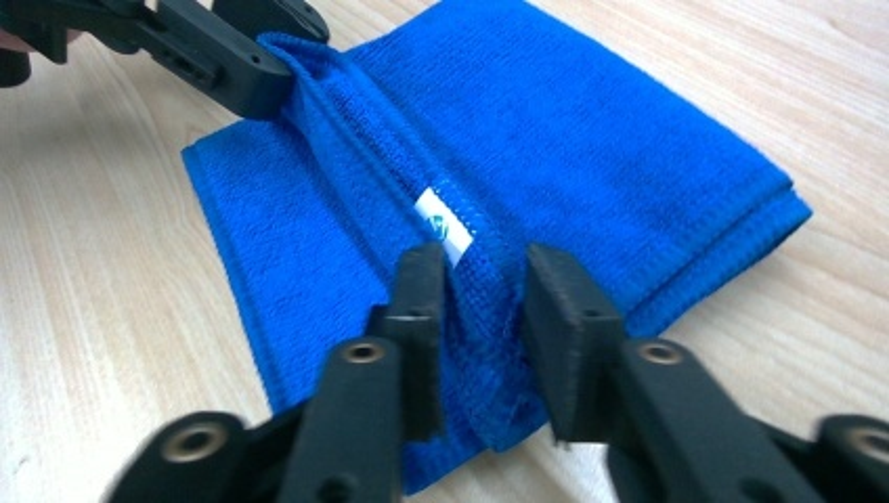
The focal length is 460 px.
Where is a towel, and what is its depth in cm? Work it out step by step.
Location: (586, 135)
Edges: (249, 347), (624, 61)
Size in pixels = sqrt((624 - 249)^2 + (347 - 61)^2) = 472 px
Physical size ≈ 14.7 cm
Depth = focal length * physical size / size in pixels = 460 * 14.7 / 472 = 14.3 cm
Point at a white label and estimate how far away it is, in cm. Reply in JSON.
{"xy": [441, 225], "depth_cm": 10.2}
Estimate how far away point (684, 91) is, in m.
0.178
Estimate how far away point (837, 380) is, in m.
0.116
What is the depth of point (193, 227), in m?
0.173
